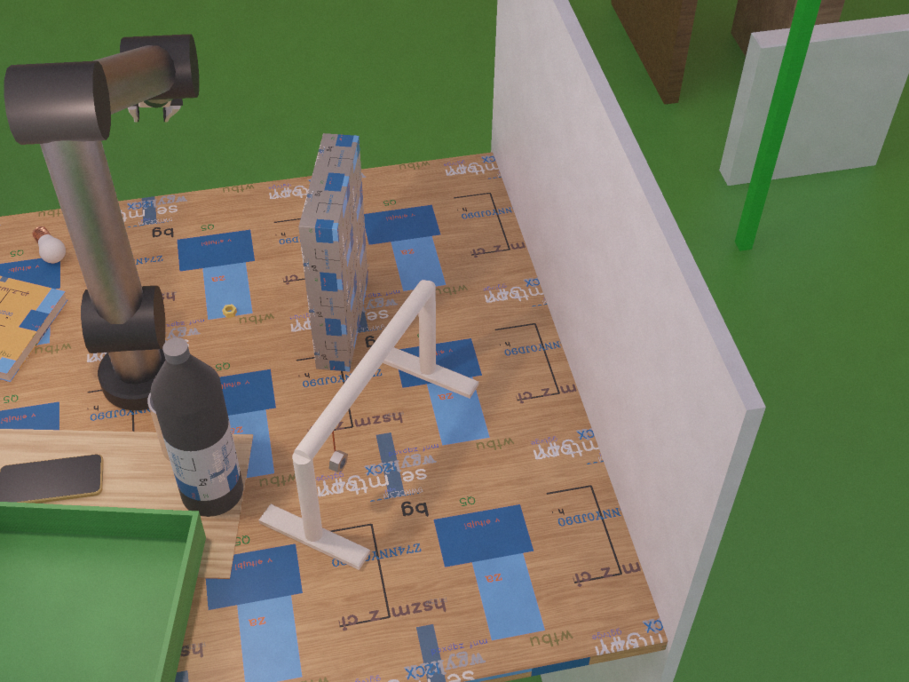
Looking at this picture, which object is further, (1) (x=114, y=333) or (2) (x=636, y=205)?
(1) (x=114, y=333)

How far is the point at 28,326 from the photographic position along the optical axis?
1853 millimetres

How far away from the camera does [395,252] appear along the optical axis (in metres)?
2.00

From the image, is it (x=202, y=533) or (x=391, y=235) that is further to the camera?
(x=391, y=235)

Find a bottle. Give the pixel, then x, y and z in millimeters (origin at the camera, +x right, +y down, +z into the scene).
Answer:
(196, 432), at (-328, 116, 1504)

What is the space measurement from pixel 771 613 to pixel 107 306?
5.454 ft

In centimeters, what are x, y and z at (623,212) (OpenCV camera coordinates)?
(20.6, -15.6, 144.5)

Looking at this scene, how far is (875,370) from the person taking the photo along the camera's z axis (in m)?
3.07

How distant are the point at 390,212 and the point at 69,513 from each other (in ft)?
2.54

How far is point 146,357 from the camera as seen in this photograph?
173.3cm

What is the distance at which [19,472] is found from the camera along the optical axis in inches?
66.30

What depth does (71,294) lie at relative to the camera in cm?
192.8

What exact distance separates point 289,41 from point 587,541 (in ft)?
9.17

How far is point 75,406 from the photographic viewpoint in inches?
69.96

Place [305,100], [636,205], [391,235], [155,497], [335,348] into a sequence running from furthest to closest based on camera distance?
[305,100], [391,235], [335,348], [155,497], [636,205]

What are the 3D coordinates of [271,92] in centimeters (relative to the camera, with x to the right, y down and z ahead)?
(-59.0, -79.9, 381.3)

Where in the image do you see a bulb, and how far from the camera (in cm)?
(49,245), 194.4 cm

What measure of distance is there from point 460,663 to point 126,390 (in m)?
0.65

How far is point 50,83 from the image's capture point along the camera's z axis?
136.9cm
